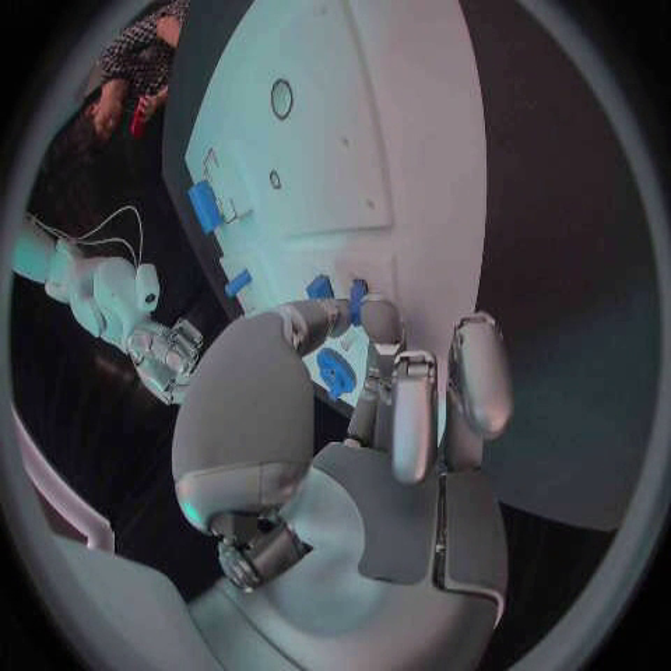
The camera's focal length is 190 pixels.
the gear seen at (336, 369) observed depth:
22.5 cm.
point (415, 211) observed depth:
9.2 cm.
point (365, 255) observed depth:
12.6 cm.
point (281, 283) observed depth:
21.6 cm.
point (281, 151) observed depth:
11.0 cm.
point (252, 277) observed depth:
25.4 cm.
